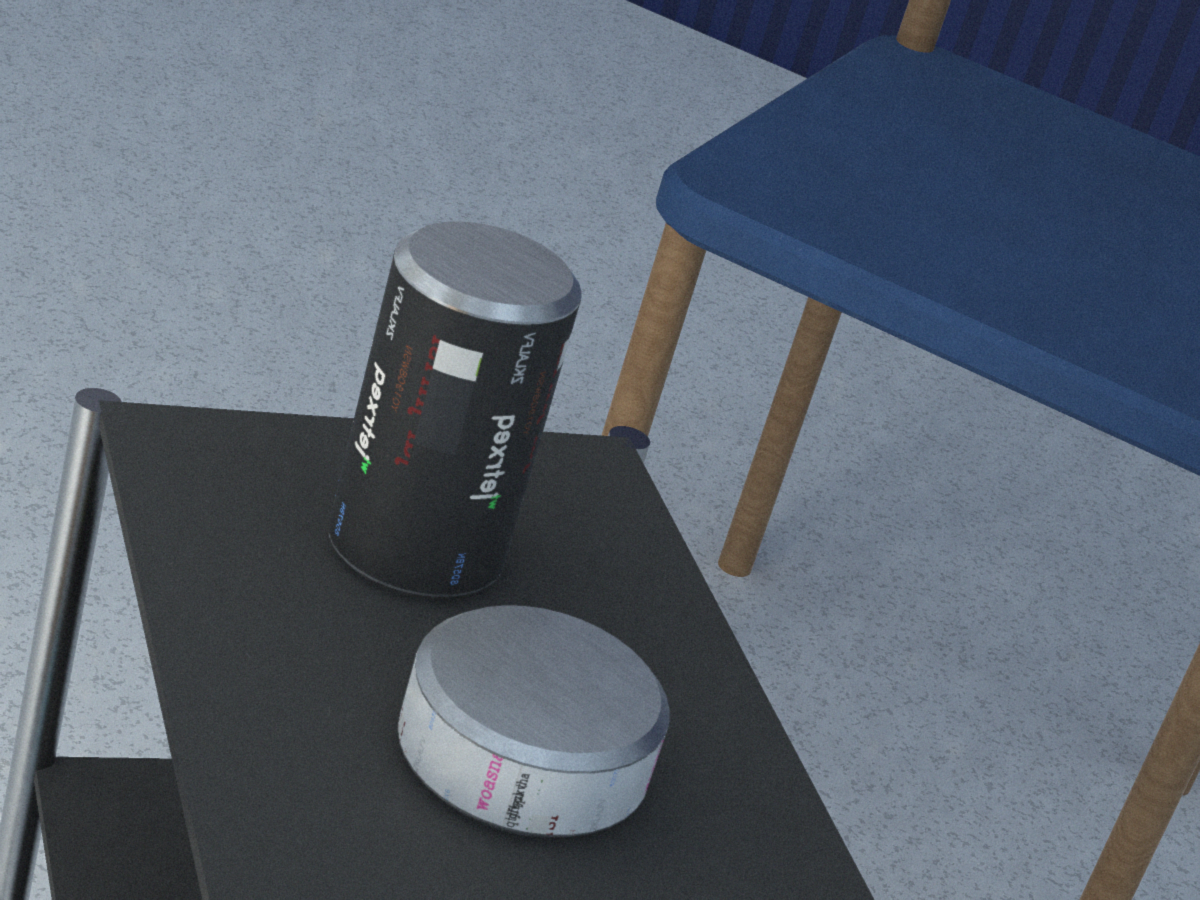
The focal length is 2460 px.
<question>Depth-wise, how much farther is the point at <846, 540> than the point at <437, 774> in cm? Return JSON.</question>
<answer>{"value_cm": 128.5}</answer>
<question>Estimate the distance from the camera to the can seen at <452, 408>. Report lengths in cm. Return JSON.</question>
<answer>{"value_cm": 83.5}</answer>
<question>Is the distance from the camera to the point at <350, 611> greater than the distance to the point at <325, 57>? Return JSON.</question>
<answer>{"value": false}</answer>
<question>How far away from the viewer does the point at <97, 486> sit in cm? Return JSON.</question>
<answer>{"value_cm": 94.8}</answer>
